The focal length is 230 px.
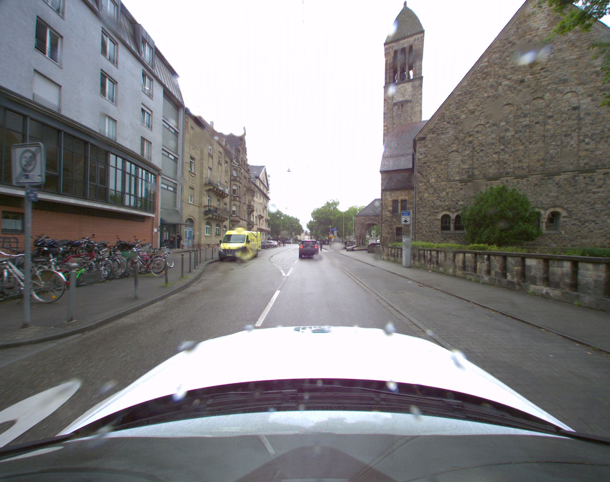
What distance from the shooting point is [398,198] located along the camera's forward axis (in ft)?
76.5

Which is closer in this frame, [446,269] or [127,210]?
[446,269]

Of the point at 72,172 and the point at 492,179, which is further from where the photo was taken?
the point at 492,179

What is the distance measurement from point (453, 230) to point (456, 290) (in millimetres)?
15073

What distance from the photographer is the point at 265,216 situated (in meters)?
73.0

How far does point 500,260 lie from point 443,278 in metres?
1.92

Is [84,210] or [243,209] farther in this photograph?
[243,209]

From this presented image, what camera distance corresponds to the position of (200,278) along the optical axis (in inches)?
367

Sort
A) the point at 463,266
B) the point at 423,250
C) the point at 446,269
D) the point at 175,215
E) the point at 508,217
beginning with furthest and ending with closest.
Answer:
the point at 175,215 → the point at 508,217 → the point at 423,250 → the point at 446,269 → the point at 463,266

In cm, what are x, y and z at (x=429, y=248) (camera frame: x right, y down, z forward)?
(595, 43, 1127)

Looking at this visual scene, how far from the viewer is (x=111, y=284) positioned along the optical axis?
7033mm

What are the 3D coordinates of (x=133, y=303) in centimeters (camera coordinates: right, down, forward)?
(-398, 143, 516)

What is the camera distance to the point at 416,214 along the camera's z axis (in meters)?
20.4

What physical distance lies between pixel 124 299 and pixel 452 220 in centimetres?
2186

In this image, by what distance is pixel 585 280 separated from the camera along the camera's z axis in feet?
16.3

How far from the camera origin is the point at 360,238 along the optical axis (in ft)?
167

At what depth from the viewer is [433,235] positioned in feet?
65.0

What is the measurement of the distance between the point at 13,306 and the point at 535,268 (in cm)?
1226

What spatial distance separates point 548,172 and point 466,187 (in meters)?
5.07

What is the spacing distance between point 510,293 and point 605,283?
5.72 feet

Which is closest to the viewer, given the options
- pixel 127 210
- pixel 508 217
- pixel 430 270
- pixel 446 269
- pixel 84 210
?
pixel 446 269

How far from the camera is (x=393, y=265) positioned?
44.2ft

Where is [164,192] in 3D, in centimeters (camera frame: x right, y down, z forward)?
(-1434, -461, 2254)
